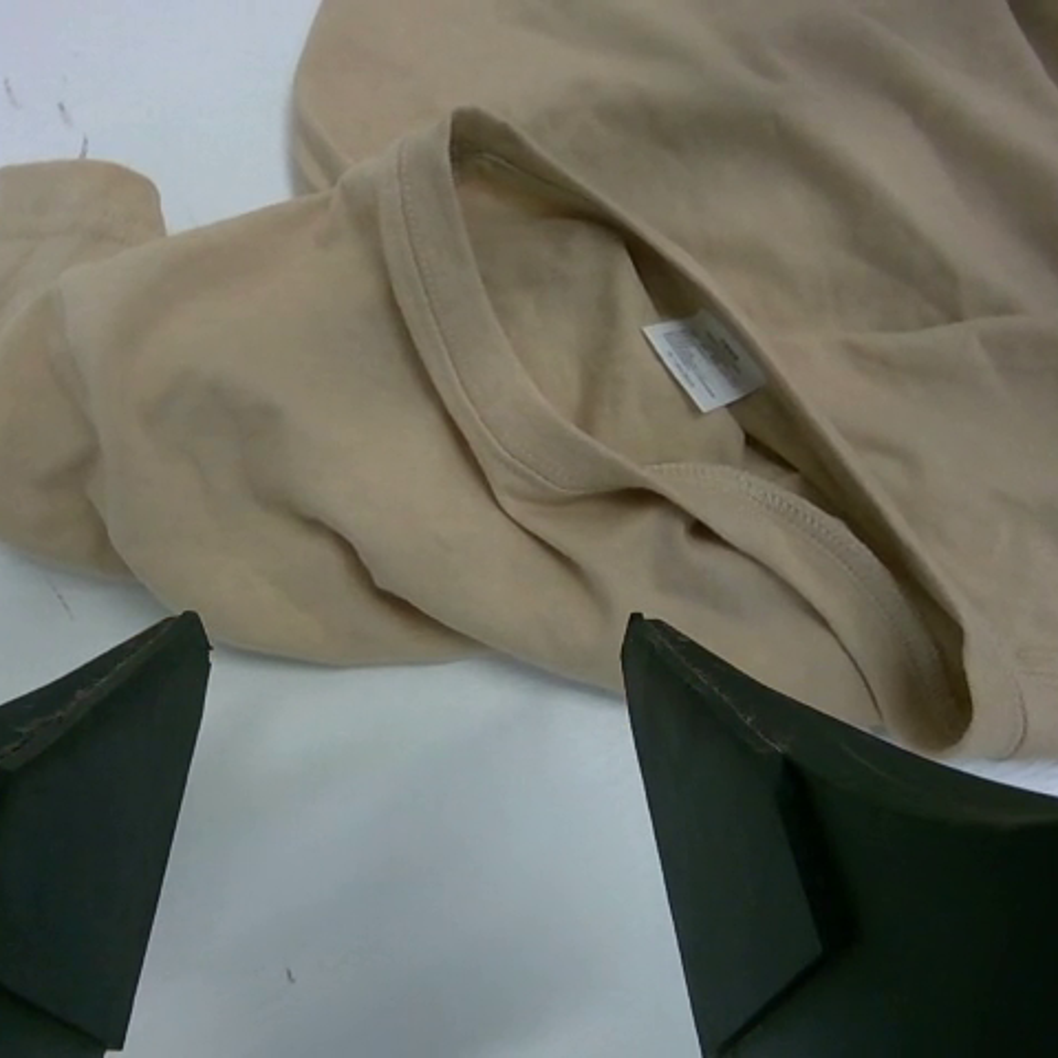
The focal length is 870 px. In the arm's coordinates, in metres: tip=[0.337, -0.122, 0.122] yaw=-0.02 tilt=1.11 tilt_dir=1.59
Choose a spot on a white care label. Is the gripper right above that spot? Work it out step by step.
White care label: pixel (715, 369)
Going straight down, the gripper lands at: (454, 681)
Offset right in the picture ≈ 0.078 m
Offset up in the picture ≈ 0.088 m
Picture right, in the arm's axes = (cos(yaw), sin(yaw)) = (cos(-0.02), sin(-0.02)) = (1.000, -0.020)
Picture up, in the arm's axes = (-sin(yaw), cos(yaw)) = (0.020, 1.000)
Move = offset right · picture right + offset up · picture up = 0.078 · (1.000, -0.020) + 0.088 · (0.020, 1.000) = (0.080, 0.086) m
Goal = tip + move = (0.337, -0.122) + (0.080, 0.086) = (0.417, -0.036) m
Length of the move = √(0.080² + 0.086²) = 0.117 m
Lined up (within 0.02 m)? 0.117 ≥ 0.02, so no
